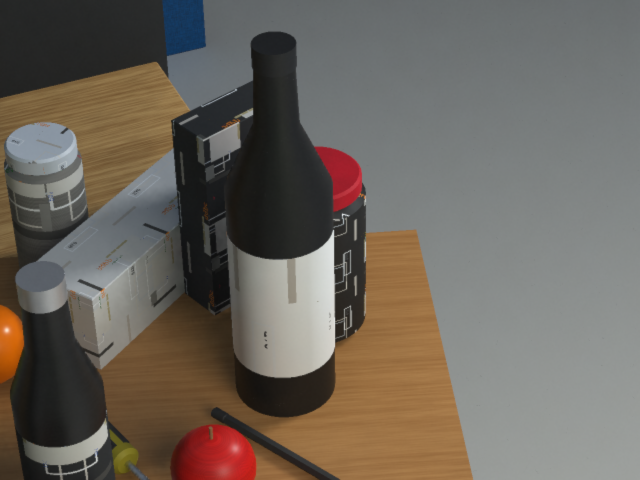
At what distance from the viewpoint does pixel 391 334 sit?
1341 mm

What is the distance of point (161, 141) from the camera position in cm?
156.0

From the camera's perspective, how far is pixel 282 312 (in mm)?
1205

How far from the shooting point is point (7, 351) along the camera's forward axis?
4.162 feet

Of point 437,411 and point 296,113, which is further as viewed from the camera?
point 437,411

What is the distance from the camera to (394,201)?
111.16 inches

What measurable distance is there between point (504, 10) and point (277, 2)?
0.445 m

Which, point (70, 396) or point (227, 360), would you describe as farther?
point (227, 360)

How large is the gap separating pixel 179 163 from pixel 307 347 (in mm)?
181

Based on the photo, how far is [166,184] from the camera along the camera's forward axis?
1.384 m

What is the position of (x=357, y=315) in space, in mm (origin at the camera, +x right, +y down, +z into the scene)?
(29, 59, 1327)

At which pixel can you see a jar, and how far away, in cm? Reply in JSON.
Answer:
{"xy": [43, 187], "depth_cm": 132.3}

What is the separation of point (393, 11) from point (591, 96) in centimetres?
46.5

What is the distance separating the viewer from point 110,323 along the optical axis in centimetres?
130.2

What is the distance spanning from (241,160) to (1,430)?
28.6 cm

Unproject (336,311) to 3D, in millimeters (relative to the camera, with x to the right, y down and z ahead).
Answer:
(13, 55, 1306)

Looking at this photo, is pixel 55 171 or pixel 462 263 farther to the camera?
pixel 462 263

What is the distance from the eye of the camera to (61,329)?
1.049m
